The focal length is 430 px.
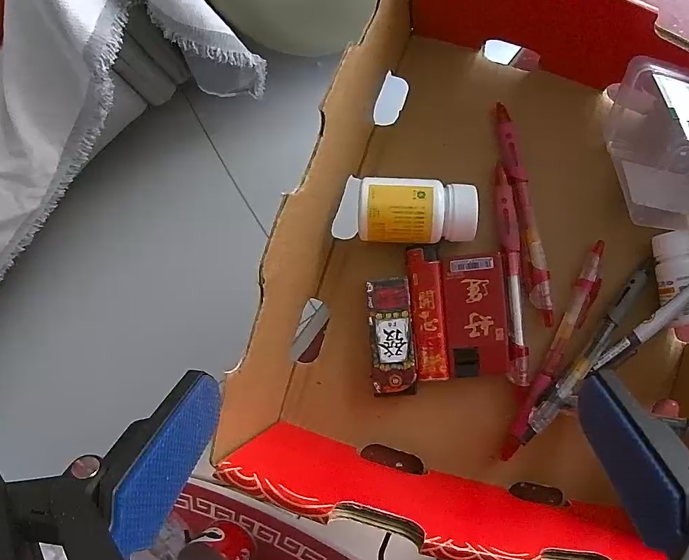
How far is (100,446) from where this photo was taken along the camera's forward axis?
2.784 ft

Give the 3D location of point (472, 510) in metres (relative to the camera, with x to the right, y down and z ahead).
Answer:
(0.058, 0.113, 0.181)

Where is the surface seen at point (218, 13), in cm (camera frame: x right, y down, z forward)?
(-22.1, -42.8, 58.7)

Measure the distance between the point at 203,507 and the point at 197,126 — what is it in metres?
0.774

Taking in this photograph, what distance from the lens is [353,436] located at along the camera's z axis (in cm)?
23.7

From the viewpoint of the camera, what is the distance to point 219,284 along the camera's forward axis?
839 millimetres

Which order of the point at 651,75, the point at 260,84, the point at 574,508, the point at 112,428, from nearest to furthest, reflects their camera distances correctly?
the point at 651,75
the point at 574,508
the point at 260,84
the point at 112,428

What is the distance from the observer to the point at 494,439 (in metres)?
0.223

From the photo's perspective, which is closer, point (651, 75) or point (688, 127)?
point (688, 127)

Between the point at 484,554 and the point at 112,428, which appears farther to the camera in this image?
the point at 112,428

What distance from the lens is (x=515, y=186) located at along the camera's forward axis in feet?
0.746

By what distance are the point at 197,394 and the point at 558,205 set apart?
0.716 ft

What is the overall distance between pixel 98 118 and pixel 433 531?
0.754 m

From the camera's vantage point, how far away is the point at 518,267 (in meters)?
0.221

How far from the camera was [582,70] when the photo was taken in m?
0.219

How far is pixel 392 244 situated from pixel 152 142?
0.874 metres

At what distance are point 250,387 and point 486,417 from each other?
0.426ft

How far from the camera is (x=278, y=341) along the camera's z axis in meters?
0.210

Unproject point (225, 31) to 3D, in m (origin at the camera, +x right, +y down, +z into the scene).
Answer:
(-0.203, -0.390, 0.586)

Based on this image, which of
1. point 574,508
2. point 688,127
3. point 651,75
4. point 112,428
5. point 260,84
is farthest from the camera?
point 112,428

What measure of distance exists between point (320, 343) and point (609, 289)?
17.2 centimetres

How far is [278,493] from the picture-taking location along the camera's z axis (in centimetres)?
15.7

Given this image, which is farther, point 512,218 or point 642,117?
point 512,218
